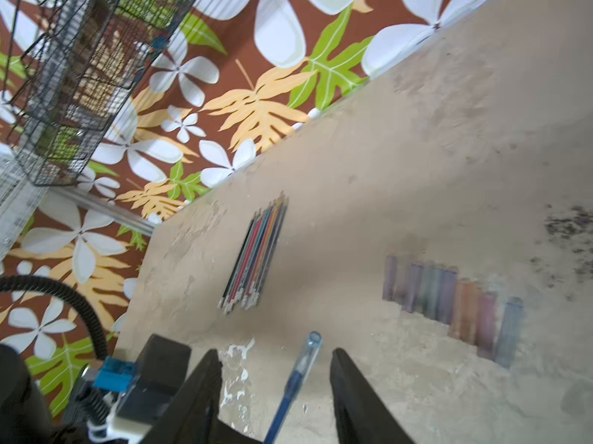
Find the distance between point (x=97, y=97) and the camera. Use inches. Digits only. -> 19.1
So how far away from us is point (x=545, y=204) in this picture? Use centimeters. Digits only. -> 24.0
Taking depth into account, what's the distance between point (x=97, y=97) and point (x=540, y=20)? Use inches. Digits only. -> 28.2
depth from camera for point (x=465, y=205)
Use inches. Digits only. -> 11.0
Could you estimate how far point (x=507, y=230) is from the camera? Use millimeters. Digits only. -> 248
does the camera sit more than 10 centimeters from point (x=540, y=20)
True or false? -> true
